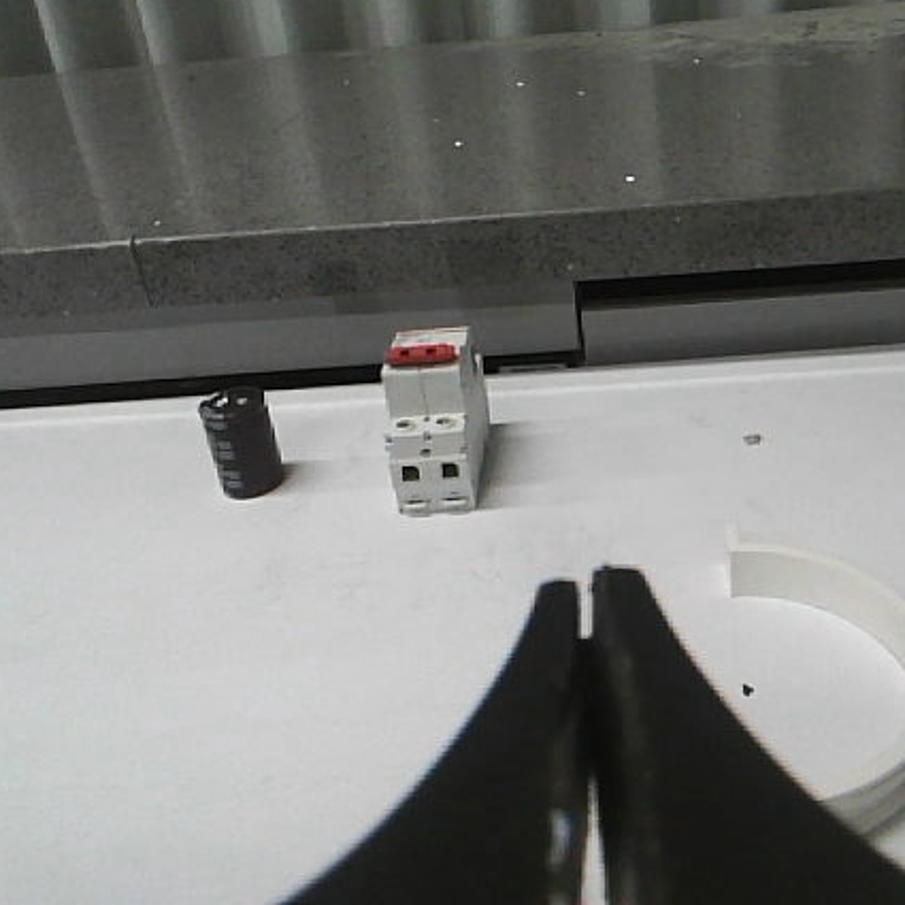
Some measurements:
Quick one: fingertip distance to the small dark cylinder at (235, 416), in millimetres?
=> Looks like 398 mm.
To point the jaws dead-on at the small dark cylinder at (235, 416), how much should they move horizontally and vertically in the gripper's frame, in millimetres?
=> Shift 164 mm left and 118 mm down.
